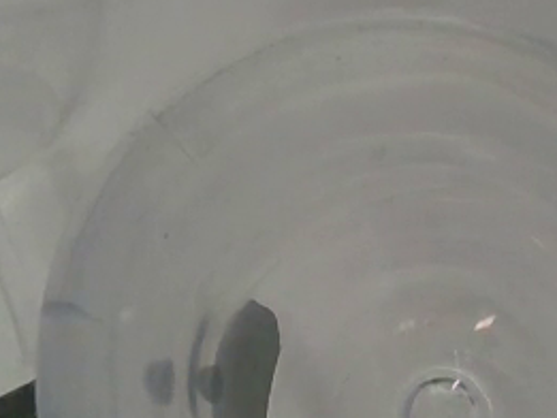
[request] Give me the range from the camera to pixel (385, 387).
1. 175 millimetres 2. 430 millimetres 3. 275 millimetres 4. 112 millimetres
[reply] 4. 112 millimetres
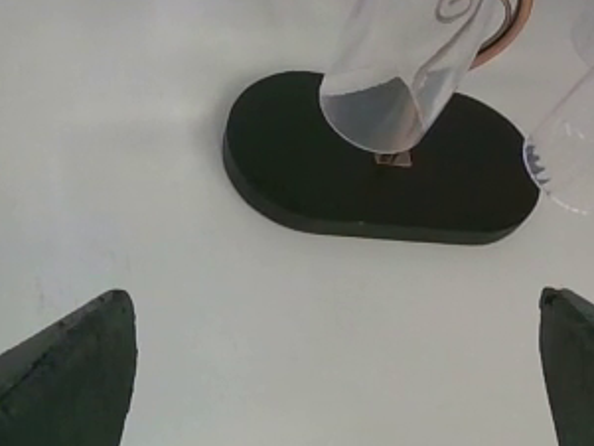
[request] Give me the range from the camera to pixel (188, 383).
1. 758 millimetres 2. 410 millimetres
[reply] 2. 410 millimetres
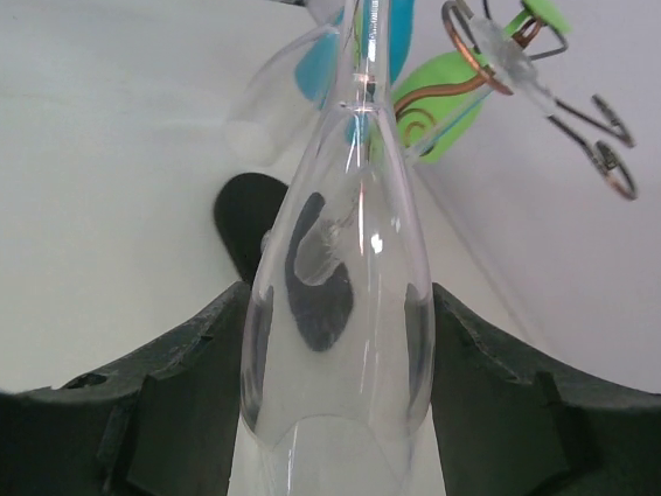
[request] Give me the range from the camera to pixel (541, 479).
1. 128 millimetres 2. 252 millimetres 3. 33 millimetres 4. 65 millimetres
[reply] 4. 65 millimetres
